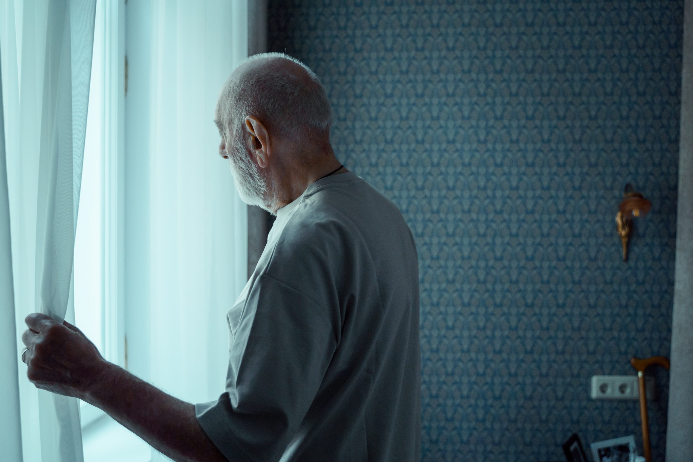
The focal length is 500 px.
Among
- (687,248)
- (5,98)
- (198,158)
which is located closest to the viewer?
(5,98)

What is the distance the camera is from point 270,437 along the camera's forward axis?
684mm

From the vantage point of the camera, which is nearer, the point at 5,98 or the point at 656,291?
the point at 5,98

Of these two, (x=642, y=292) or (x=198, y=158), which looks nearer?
(x=198, y=158)

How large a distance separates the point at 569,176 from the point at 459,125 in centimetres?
53

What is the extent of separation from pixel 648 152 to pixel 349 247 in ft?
6.37

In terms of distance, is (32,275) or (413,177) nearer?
(32,275)

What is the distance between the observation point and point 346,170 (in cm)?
96

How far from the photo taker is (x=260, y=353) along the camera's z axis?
0.70m

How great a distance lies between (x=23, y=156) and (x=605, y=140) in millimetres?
2187

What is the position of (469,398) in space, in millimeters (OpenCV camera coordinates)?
(550, 751, 2232)

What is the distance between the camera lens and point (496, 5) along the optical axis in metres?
2.20

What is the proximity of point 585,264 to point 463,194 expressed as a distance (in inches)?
24.4

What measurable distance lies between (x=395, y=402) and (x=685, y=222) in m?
1.76

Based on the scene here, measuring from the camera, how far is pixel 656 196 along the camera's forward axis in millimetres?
2177

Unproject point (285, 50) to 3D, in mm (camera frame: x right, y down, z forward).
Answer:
(-273, -812, 2229)

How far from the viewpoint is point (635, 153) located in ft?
7.14

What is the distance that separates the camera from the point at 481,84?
2.21 meters

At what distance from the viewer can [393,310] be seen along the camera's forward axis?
873 millimetres

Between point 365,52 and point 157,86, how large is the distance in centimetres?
110

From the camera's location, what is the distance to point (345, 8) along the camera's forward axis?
2254mm

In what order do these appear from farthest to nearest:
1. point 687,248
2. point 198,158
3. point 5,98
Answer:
1. point 687,248
2. point 198,158
3. point 5,98

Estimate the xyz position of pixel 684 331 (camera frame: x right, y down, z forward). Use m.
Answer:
(1.37, 0.41, 2.01)
